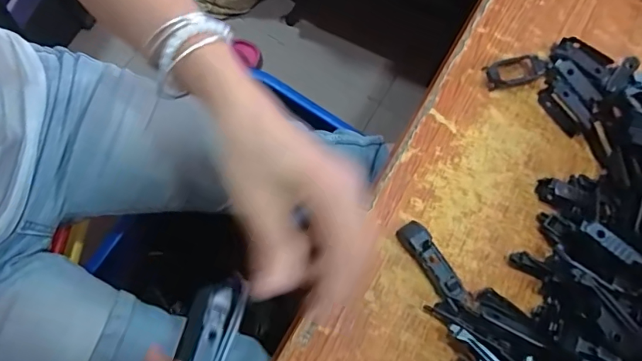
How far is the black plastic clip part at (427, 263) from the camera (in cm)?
33.6
